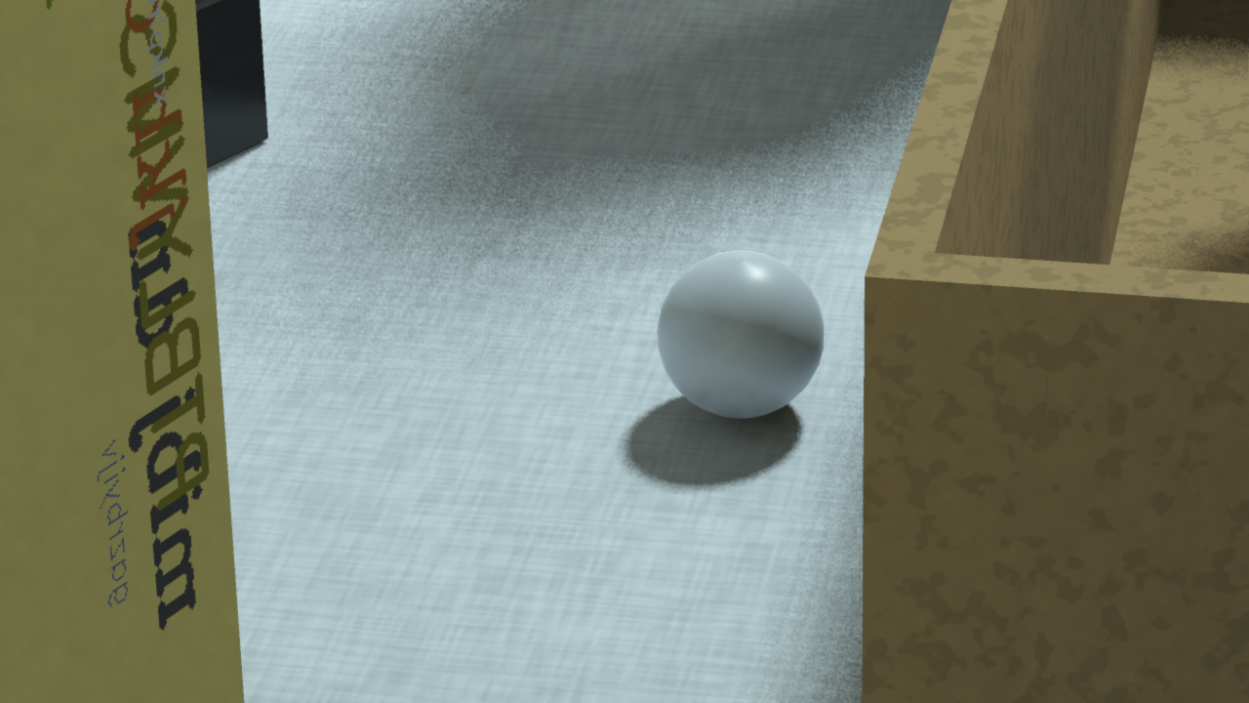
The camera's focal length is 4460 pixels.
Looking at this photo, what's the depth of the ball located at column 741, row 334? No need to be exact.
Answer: 66cm.
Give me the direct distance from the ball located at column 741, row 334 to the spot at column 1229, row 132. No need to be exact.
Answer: 13cm.
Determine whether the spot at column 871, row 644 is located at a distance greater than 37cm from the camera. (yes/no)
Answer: Yes.
